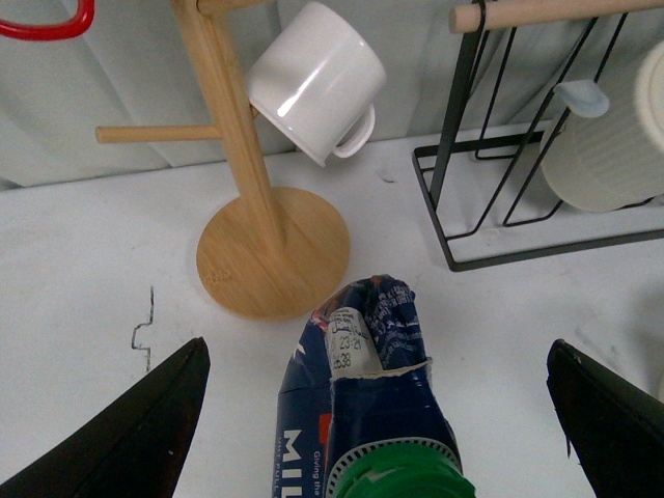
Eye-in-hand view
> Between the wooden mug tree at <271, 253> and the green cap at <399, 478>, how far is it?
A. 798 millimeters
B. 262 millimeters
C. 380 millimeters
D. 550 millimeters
B.
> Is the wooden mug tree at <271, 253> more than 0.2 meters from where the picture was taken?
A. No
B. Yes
B.
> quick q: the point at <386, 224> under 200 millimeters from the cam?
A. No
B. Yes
A.
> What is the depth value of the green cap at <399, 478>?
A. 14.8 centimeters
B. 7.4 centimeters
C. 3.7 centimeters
B.
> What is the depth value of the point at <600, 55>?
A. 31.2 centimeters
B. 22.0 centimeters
A.
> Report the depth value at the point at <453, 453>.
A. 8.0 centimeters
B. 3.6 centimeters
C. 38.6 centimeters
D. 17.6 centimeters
A.
